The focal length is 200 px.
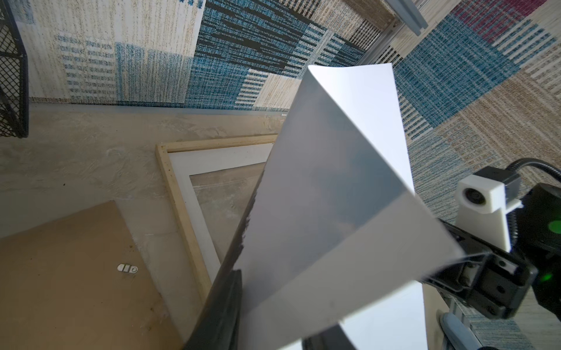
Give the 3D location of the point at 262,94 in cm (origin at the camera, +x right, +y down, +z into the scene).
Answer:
(-2.2, -21.0, 58.9)

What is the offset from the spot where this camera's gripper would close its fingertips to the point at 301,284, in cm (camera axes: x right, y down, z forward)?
(1.2, -1.3, -2.6)

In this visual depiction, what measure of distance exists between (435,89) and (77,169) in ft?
2.754

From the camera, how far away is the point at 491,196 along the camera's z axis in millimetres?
202

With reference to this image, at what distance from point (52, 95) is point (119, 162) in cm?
15.7

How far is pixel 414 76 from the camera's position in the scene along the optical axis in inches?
23.44

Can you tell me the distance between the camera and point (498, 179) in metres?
0.211

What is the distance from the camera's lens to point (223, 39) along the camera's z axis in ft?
1.322

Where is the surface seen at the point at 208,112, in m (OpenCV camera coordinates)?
(-0.156, -0.136, 0.500)

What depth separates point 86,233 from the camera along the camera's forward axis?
0.840 feet

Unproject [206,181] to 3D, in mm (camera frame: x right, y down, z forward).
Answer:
(-123, 22, 383)

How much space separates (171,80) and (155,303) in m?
0.380

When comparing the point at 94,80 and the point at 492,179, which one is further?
the point at 94,80

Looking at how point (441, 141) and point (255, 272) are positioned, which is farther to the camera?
point (441, 141)

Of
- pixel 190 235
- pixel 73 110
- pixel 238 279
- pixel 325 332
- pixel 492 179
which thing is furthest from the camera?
pixel 73 110

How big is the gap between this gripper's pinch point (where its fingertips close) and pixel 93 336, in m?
0.258

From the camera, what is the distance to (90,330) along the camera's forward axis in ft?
0.708

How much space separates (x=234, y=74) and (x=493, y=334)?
0.974 meters

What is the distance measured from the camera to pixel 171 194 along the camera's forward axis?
0.324 m

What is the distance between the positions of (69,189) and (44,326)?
151 mm

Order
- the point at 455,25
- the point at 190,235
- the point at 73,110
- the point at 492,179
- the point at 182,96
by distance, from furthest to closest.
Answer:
the point at 455,25 → the point at 182,96 → the point at 73,110 → the point at 190,235 → the point at 492,179

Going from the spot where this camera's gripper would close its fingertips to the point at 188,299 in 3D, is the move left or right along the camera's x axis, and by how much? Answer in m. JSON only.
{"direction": "left", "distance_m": 0.113}

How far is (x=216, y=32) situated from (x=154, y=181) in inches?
11.47

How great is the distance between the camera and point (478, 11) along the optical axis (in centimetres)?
48.3

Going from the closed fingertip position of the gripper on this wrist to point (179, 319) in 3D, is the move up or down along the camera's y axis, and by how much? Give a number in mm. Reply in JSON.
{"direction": "down", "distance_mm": 136}

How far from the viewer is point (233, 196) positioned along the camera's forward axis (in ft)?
1.304

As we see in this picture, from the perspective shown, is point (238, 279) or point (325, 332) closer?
point (325, 332)
